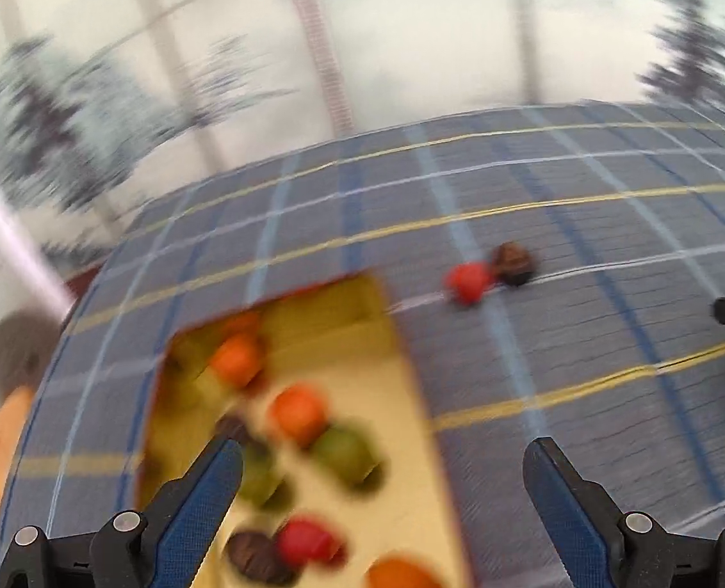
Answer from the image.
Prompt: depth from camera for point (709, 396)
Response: The camera is 18.2 cm from point (709, 396).

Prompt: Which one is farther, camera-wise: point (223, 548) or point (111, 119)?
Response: Probably point (111, 119).

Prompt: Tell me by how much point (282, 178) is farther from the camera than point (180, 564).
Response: Looks like 52.2 cm.

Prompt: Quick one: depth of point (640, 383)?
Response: Approximately 20.8 cm.

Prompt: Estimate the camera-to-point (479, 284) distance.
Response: Close to 28.5 cm.

